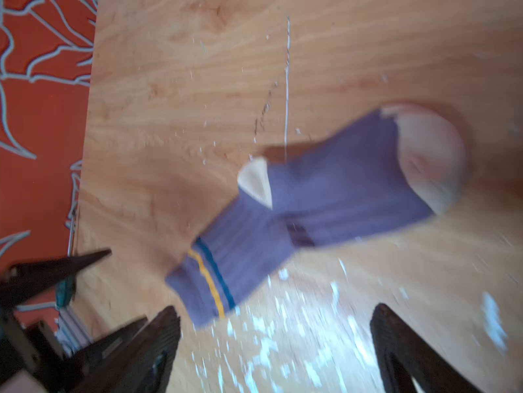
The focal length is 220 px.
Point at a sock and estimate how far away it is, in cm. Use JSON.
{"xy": [380, 177], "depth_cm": 16.9}
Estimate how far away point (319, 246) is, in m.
0.198
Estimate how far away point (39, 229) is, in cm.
50.7
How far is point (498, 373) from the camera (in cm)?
13.6
